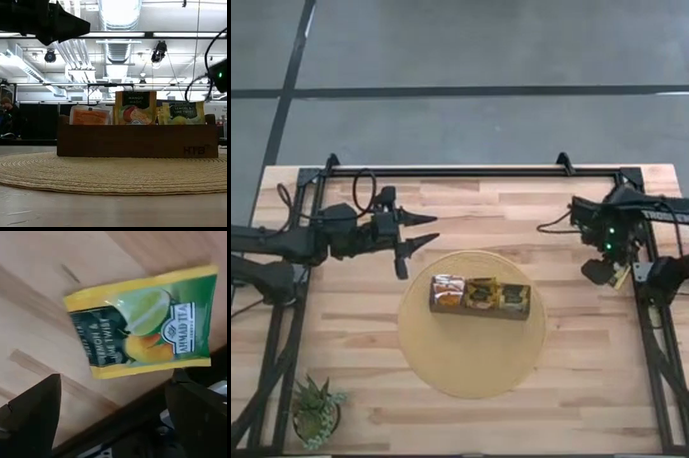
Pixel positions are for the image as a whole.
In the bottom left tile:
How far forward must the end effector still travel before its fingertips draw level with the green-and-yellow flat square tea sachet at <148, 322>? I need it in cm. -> 2.9 centimetres
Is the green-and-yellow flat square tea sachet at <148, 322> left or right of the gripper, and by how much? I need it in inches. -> right by 0.7 inches
